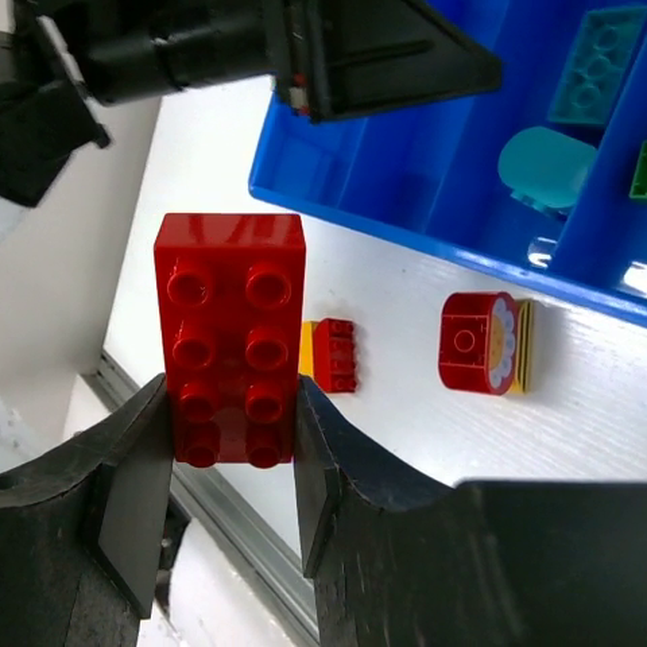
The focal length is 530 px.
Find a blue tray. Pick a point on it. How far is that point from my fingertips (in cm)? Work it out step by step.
Where the fingertips would meet: pixel (233, 387), depth ≈ 14.9 cm
Blue tray: pixel (409, 178), depth ≈ 42.3 cm
Ahead = object depth − fingertip depth = 42.3 − 14.9 = 27.4 cm
Right of the fingertips ≈ 13.0 cm
Down from the fingertips ≈ -13.2 cm
Straight-line distance = √(ahead² + right² + down²) = √(27.4² + 13.0² + (-13.2)²) = 33.1 cm
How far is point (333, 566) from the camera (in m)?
0.07
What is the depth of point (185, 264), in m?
0.11
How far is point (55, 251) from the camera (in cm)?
81.9
